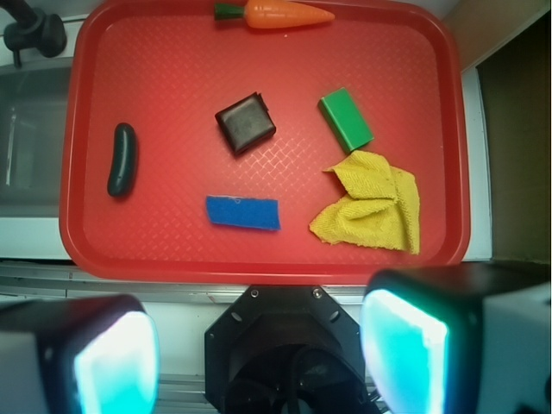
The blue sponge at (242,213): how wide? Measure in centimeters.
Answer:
2.8 cm
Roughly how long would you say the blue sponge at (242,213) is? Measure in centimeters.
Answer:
7.1 cm
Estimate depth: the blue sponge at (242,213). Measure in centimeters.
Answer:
28.1 cm
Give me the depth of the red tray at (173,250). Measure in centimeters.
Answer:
28.7 cm
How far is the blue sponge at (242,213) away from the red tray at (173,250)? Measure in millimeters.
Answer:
80 mm
